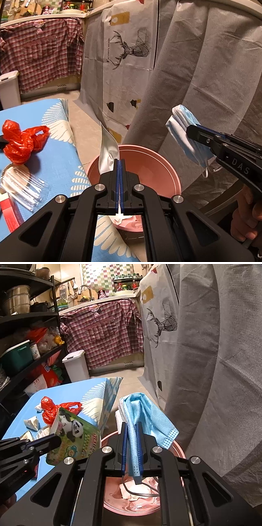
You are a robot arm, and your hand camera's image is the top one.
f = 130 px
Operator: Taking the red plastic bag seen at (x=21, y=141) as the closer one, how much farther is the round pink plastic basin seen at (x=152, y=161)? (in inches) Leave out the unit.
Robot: 8.6
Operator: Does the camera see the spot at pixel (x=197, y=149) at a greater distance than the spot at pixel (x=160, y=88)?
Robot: no
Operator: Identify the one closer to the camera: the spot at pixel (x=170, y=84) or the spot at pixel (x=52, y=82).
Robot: spot at pixel (x=170, y=84)
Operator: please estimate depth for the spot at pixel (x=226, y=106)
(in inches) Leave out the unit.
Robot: 9.5
